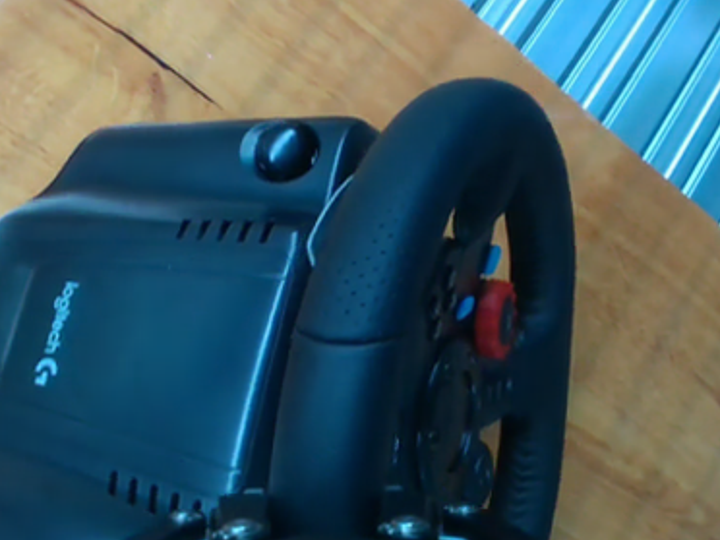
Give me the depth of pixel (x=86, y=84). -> 49.4 cm
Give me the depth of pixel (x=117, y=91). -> 49.9 cm
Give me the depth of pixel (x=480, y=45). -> 59.0 cm
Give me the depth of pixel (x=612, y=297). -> 60.3 cm
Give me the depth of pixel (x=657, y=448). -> 60.0 cm
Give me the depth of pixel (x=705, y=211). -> 64.5 cm
